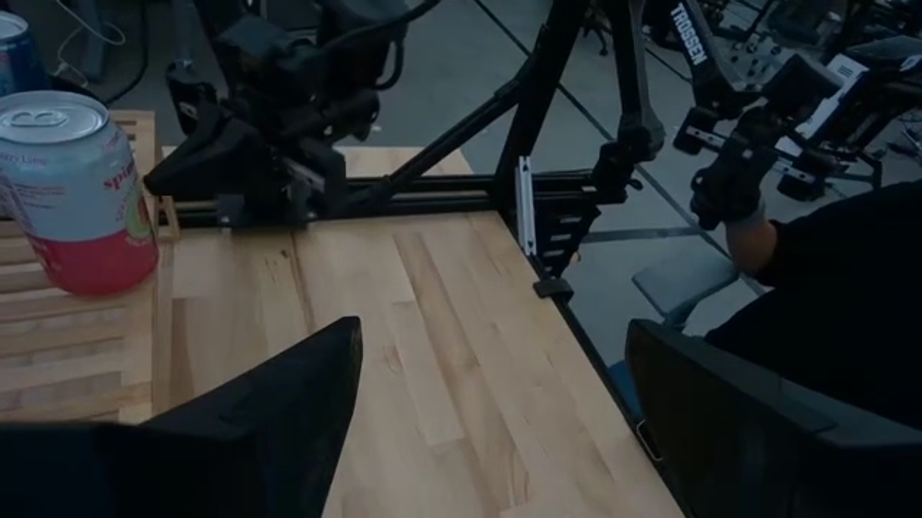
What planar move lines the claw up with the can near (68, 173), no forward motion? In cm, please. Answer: 23 cm to the left; 2 cm up
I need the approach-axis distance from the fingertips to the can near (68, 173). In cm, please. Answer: 16 cm
